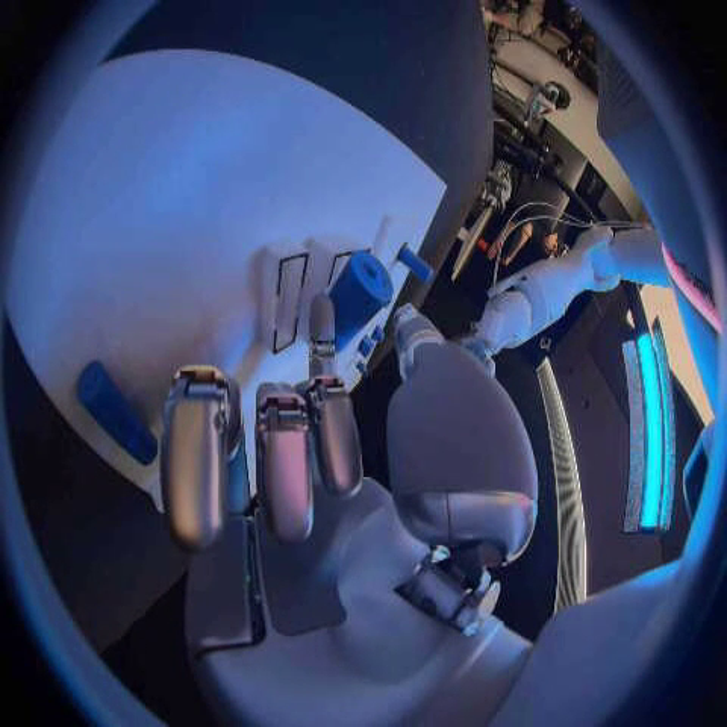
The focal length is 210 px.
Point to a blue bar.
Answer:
[114, 411]

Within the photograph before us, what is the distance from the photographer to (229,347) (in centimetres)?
10.5

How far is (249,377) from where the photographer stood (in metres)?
0.14

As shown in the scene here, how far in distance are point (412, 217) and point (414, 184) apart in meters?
0.04

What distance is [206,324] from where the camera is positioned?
84 millimetres

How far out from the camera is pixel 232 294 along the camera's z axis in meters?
0.09

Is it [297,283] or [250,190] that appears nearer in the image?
[250,190]

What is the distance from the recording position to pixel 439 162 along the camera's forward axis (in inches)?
7.30

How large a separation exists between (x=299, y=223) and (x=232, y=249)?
39 millimetres

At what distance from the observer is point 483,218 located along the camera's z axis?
123.7 centimetres

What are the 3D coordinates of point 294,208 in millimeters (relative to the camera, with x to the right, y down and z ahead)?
(-33, -64, 90)

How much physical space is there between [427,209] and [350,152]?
0.605ft

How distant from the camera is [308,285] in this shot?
0.11 metres

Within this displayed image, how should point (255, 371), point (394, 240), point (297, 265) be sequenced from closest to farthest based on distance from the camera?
point (297, 265)
point (255, 371)
point (394, 240)

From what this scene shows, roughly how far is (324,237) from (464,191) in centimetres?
40.2

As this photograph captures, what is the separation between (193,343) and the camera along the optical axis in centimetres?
8.1

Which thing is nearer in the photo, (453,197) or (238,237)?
(238,237)

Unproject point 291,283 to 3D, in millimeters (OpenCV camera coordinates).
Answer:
(-36, -34, 104)

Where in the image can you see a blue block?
(362, 290)
